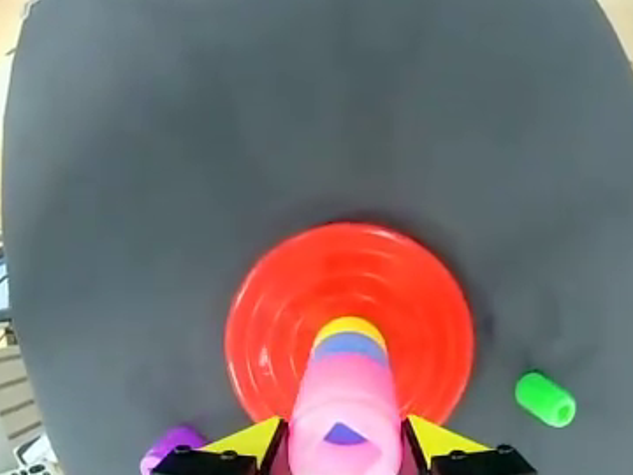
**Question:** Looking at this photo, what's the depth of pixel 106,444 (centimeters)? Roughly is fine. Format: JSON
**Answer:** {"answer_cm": 26}

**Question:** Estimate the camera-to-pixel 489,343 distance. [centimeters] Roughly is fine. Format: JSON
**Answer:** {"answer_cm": 24}

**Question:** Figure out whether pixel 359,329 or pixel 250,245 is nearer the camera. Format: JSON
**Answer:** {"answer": "pixel 359,329"}

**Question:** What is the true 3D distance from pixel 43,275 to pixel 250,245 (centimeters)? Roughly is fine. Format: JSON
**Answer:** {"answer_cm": 22}

